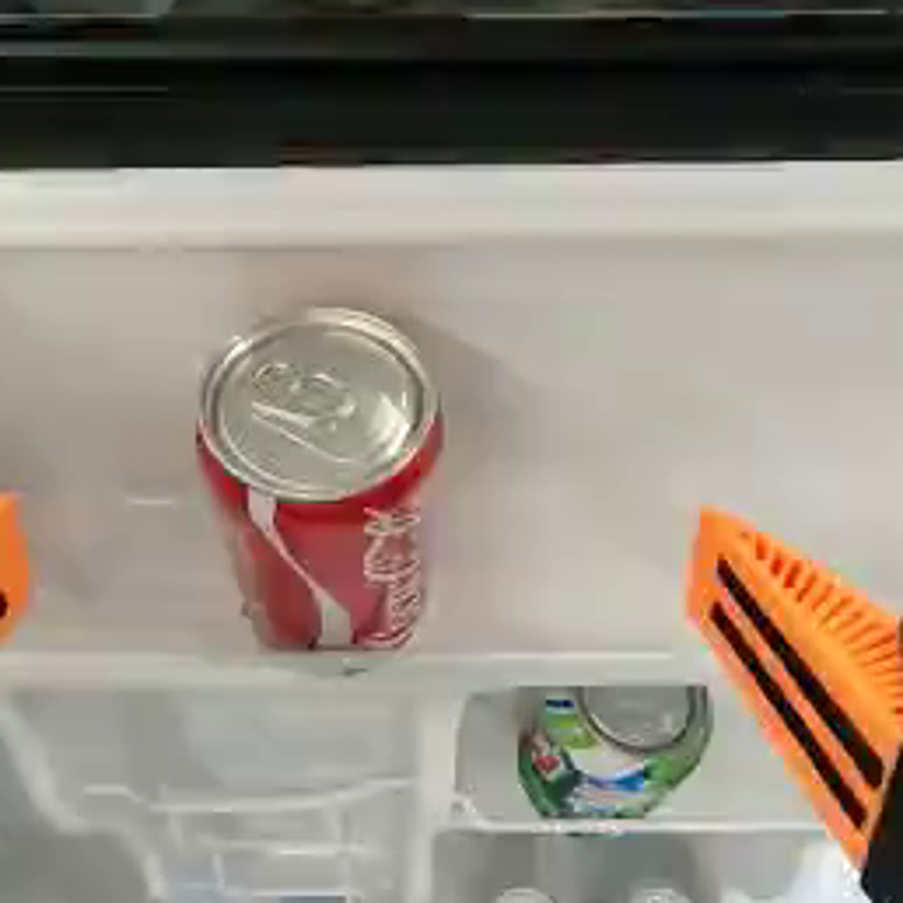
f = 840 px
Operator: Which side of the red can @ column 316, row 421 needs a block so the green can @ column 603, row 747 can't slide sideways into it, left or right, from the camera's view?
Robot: Right.
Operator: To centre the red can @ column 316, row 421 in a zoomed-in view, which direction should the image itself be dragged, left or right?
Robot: Right.
